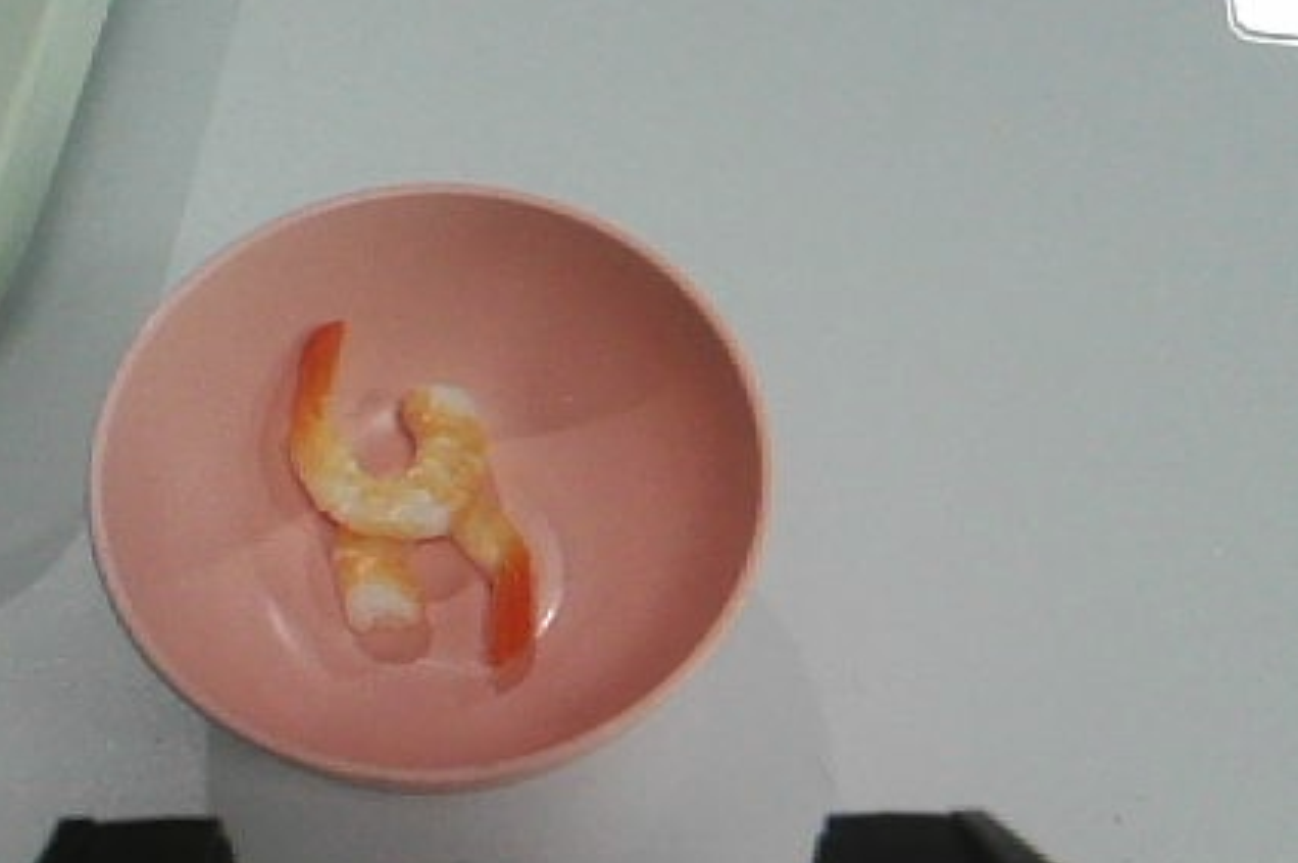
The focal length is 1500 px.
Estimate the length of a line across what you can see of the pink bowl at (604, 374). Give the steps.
True size ≈ 13.2 cm
Edge pixels: (90, 488), (766, 488)
Apparent size = 766 - 90 = 676 px
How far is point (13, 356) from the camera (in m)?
0.380
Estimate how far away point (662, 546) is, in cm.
32.0
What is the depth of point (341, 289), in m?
0.336
